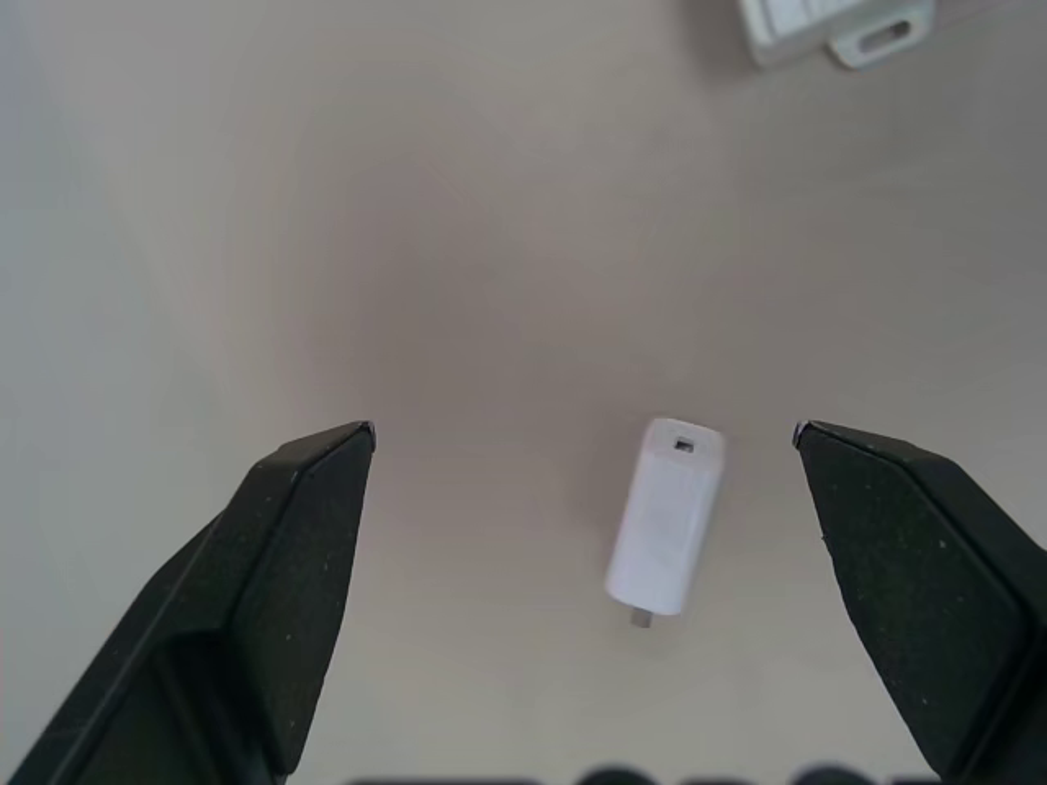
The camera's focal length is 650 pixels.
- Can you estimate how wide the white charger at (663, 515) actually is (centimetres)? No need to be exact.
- 2 centimetres.
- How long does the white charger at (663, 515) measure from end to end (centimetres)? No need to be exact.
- 5 centimetres.
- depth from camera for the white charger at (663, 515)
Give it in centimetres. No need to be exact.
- 17 centimetres.
